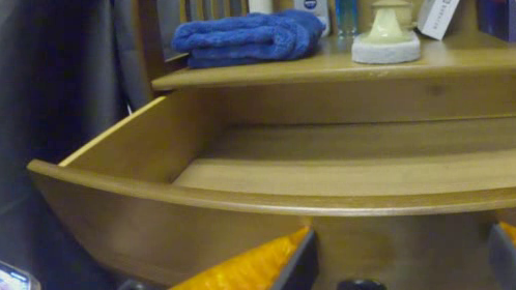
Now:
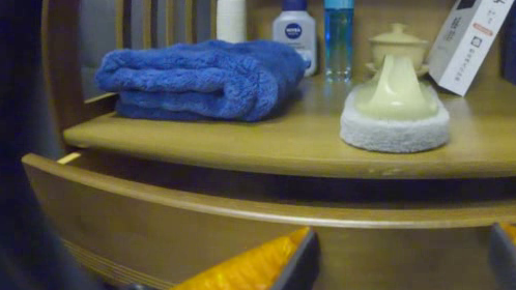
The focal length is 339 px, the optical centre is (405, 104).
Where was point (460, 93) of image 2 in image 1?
[438, 38]
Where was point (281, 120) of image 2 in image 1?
[311, 58]
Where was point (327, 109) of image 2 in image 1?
[343, 51]
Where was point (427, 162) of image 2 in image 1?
[404, 68]
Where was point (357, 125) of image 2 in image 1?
[362, 51]
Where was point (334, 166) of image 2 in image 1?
[349, 73]
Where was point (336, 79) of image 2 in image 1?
[346, 36]
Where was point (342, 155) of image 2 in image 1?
[354, 68]
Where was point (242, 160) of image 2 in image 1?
[292, 75]
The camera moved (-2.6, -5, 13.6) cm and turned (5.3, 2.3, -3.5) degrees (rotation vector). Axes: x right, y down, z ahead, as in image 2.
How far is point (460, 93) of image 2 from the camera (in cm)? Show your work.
Match in image 1: (438, 38)
Lens distortion: too large to triangulate
Depth ≈ 37.0 cm
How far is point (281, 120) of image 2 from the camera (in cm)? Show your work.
Match in image 1: (311, 58)
Lens distortion: too large to triangulate
Depth ≈ 26.1 cm
